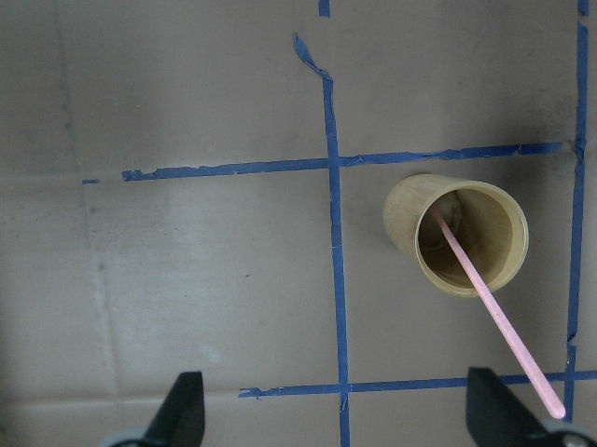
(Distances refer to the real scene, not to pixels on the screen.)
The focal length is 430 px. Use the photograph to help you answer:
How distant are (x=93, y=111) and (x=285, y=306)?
27.1cm

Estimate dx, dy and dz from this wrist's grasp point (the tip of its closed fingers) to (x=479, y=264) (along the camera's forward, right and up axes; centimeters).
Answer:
(18.5, 13.0, 2.5)

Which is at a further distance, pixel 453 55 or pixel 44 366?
pixel 44 366

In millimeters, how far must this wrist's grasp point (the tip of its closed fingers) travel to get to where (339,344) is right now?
301

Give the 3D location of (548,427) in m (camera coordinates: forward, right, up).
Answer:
(0.463, 0.265, -0.225)

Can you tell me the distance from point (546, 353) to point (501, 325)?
22.1 centimetres

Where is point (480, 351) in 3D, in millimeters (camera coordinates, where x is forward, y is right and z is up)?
(450, 185, -137)

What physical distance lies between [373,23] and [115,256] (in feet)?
1.12

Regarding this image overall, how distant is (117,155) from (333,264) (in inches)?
9.45

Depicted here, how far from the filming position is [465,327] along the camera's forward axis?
0.45 meters

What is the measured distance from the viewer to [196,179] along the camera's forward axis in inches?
16.78

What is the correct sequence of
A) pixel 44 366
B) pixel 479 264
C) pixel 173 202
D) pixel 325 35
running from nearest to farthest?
1. pixel 479 264
2. pixel 325 35
3. pixel 173 202
4. pixel 44 366

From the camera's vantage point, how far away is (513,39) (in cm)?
40.0

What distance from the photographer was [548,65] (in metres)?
0.40

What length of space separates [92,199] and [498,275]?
377 mm

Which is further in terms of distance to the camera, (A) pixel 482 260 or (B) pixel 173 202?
(B) pixel 173 202

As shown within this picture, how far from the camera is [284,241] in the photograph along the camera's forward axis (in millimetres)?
435

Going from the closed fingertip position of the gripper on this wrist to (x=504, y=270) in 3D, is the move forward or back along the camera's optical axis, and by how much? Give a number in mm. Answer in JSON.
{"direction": "forward", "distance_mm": 152}

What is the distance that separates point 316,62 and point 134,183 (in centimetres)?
21.4

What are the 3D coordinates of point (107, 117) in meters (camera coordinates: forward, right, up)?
(0.419, -0.191, 0.100)

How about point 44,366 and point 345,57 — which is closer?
point 345,57

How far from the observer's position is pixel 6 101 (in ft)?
1.37

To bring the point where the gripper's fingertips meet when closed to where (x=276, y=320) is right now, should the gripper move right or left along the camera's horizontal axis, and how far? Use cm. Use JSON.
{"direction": "left", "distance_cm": 3.9}

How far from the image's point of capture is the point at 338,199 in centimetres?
42.7

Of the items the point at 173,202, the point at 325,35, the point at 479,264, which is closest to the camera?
the point at 479,264

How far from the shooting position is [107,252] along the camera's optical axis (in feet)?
1.45

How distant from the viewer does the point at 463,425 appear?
46.3 centimetres
